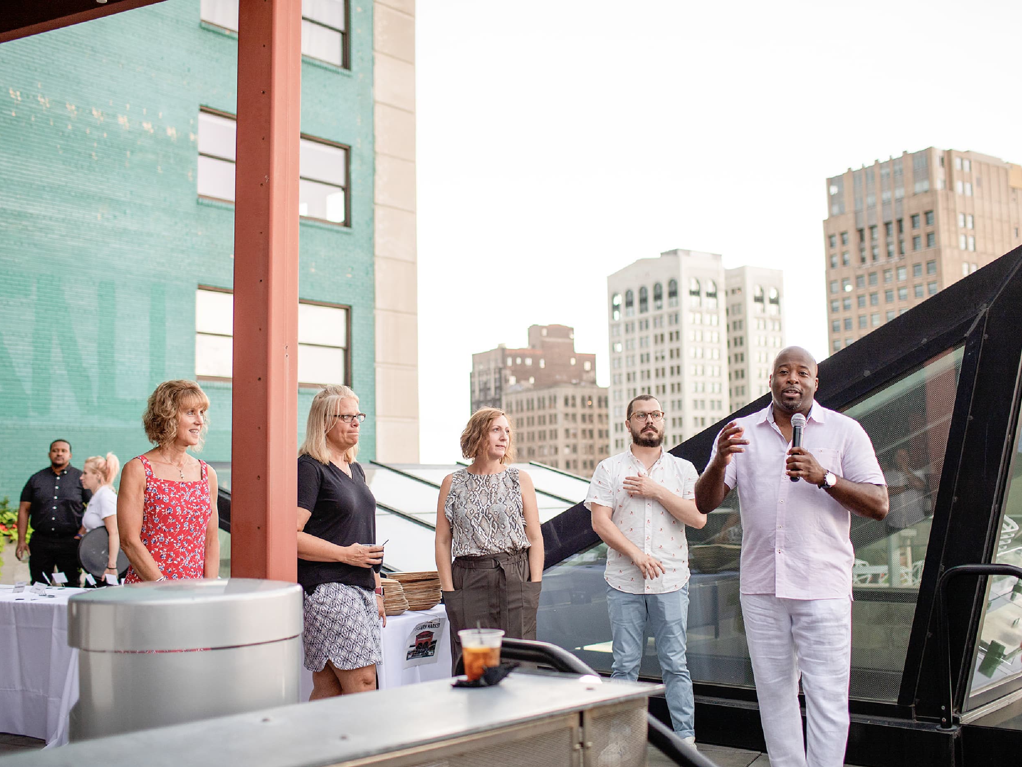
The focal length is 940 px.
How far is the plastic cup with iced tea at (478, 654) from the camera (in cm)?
235.7
